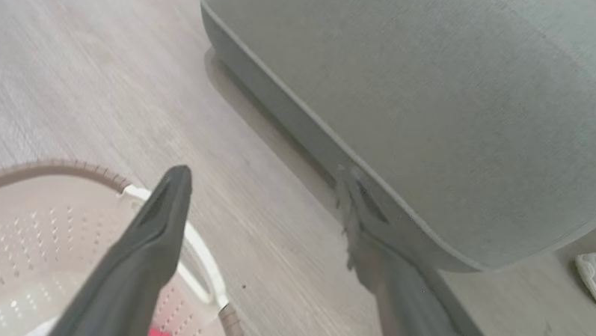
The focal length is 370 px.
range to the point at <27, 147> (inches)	16.2
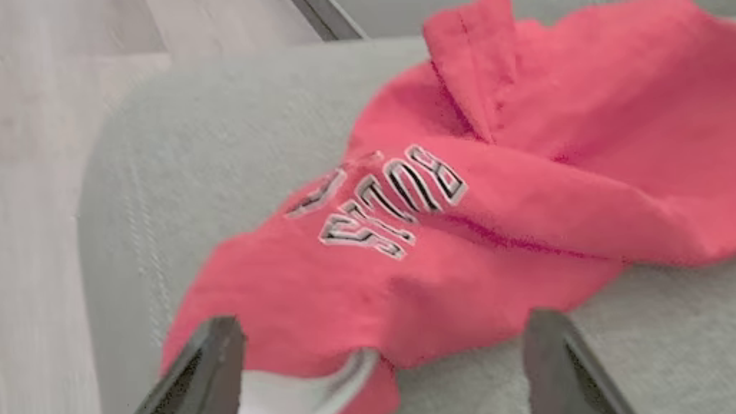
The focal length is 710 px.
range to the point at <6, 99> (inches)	43.4
